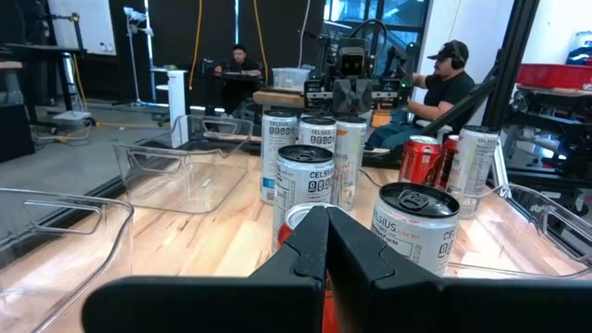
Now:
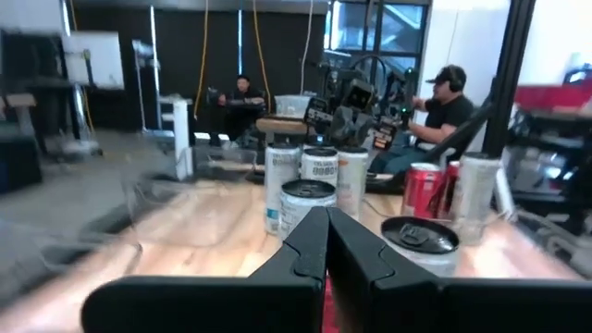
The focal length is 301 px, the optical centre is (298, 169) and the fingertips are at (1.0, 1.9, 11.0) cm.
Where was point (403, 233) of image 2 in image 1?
[402, 198]
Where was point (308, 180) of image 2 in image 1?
[306, 146]
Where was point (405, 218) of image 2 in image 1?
[404, 184]
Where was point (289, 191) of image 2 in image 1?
[286, 156]
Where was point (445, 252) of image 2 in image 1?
[444, 216]
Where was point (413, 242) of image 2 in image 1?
[413, 207]
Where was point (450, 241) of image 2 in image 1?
[448, 207]
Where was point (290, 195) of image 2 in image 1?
[287, 160]
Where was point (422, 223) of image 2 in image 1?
[421, 189]
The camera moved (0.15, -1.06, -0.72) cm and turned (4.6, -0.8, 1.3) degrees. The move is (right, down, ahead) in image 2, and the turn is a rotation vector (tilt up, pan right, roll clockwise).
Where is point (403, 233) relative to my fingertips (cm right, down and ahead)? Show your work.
In image 1: (402, 198)
Lens distortion: small
Corrected for the turn = (402, 198) rotated by (-4.6, 0.8, -1.3) degrees = (409, 220)
Disparity in y = 220 - 233 = -13 px
Pixels from centre = 220 - 169 = 51 px
Depth = (focal length * move down - pixels from centre * move ahead) / disparity = (301 * (-1.06) - 51 * (-0.72)) / (-13) = (-319.06 - (-36.72)) / (-13) = -282.34 / (-13) = 21.7 cm
Right of the camera = (x - centre x) * depth / focal length = (403 - 298) * 21.7 / 301 = 7.6 cm
Down from the camera = (y - centre y) * depth / focal length = (233 - 169) * 21.7 / 301 = 4.6 cm
From the fingertips = (right, down, depth) - fingertips = (7.6, 4.6, 21.7) - (1.0, 1.9, 11.0) = (6.6, 2.7, 10.7) cm
Would the fingertips close on that exact spot? no
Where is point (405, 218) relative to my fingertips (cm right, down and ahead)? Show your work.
In image 1: (404, 184)
Lens distortion: small
Corrected for the turn = (404, 184) rotated by (-4.6, 0.8, -1.3) degrees = (410, 206)
Disparity in y = 206 - 218 = -12 px
Pixels from centre = 206 - 169 = 37 px
Depth = (focal length * move down - pixels from centre * move ahead) / disparity = (301 * (-1.06) - 37 * (-0.72)) / (-12) = (-319.06 - (-26.64)) / (-12) = -292.42 / (-12) = 24.4 cm
Right of the camera = (x - centre x) * depth / focal length = (405 - 298) * 24.4 / 301 = 8.7 cm
Down from the camera = (y - centre y) * depth / focal length = (218 - 169) * 24.4 / 301 = 4.0 cm
From the fingertips = (right, down, depth) - fingertips = (8.7, 4.0, 24.4) - (1.0, 1.9, 11.0) = (7.7, 2.1, 13.4) cm
Would the fingertips close on that exact spot? no
